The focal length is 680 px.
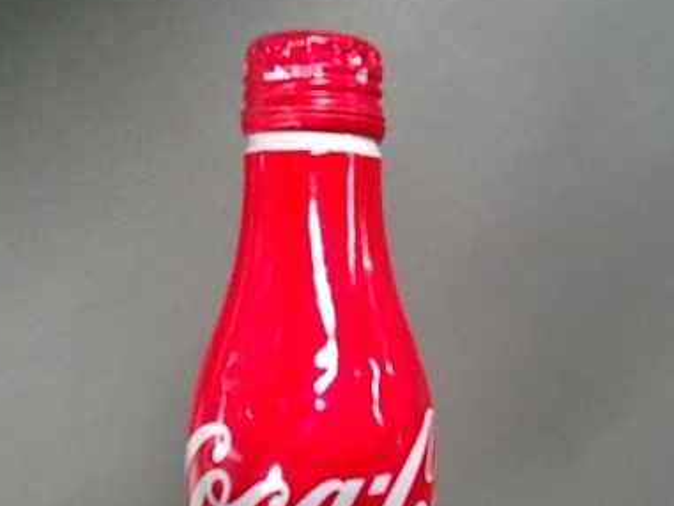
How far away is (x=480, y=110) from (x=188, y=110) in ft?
0.459

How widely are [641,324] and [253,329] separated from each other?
284 mm

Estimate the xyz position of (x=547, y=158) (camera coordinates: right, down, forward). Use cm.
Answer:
(10.4, -4.6, 34.1)

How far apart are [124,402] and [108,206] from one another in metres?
0.095

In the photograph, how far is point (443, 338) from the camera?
0.340 meters

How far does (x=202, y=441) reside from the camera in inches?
4.89

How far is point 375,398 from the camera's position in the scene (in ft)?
0.391

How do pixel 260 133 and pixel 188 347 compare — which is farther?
pixel 188 347

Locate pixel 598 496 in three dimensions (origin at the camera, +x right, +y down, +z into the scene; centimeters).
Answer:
(13.9, 12.9, 34.9)

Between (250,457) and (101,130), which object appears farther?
(101,130)

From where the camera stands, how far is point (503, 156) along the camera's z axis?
13.36 inches

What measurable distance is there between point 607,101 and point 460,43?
0.079m

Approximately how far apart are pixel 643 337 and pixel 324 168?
11.05 inches

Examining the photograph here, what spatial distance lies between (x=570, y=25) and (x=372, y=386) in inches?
10.99

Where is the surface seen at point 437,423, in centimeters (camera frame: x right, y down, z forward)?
(5.1, 8.7, 34.1)

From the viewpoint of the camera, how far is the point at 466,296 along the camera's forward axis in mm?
340

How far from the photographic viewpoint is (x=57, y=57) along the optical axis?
0.324 meters

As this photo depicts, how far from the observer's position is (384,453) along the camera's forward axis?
118 mm

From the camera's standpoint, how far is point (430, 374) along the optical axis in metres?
0.340

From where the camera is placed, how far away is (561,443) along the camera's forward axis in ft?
1.135

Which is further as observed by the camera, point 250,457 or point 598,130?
point 598,130
